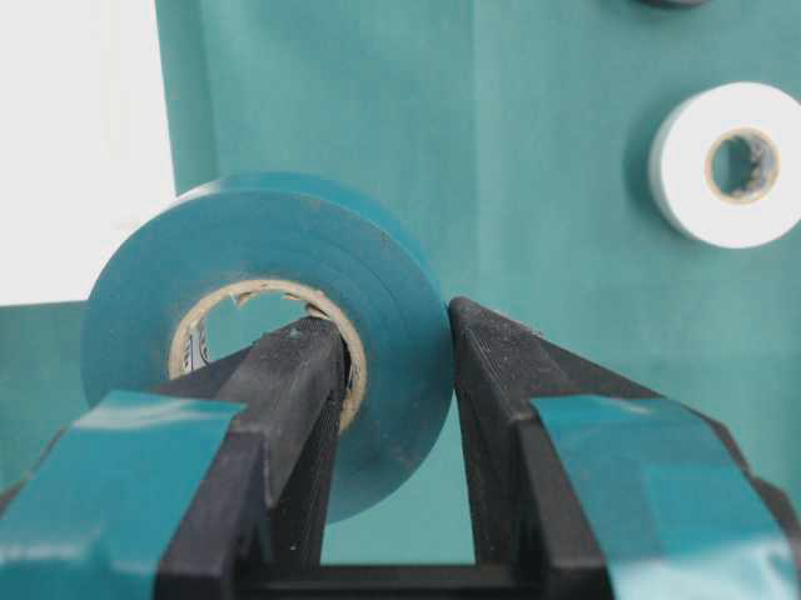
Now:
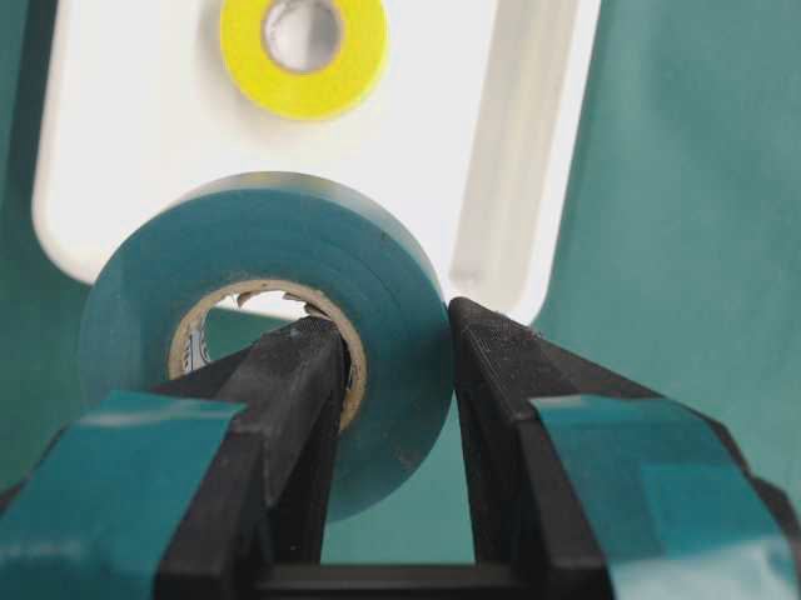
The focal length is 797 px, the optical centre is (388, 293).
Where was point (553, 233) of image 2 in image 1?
[167, 166]
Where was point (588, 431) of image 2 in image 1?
on the gripper
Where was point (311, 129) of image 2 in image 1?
out of view
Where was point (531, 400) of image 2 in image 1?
on the gripper
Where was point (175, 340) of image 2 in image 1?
moved
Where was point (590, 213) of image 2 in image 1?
[227, 138]
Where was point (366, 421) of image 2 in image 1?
moved
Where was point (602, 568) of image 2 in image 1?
on the gripper
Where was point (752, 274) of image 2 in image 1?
[394, 158]
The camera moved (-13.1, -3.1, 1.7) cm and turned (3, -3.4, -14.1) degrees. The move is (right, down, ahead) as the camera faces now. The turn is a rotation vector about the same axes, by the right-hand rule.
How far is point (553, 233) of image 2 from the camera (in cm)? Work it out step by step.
In image 1: (167, 166)
Lens distortion: small
Without the rotation = (167, 166) rotated by (-3, 3.4, 14.1) degrees = (250, 166)
Shift in x = 250 - 553 = -303 px
Pixels from centre = 250 - 388 = -138 px
Depth = (focal length · move right - pixels from centre · move ahead) / shift = (797 · (-13.1) - (-138) · 1.7) / (-303) = (-10440.7 - (-234.6)) / (-303) = -10206.1 / (-303) = 33.7 cm
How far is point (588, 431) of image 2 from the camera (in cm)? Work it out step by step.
In image 1: it moves with the camera, so can't triangulate
Depth ≈ 9.2 cm
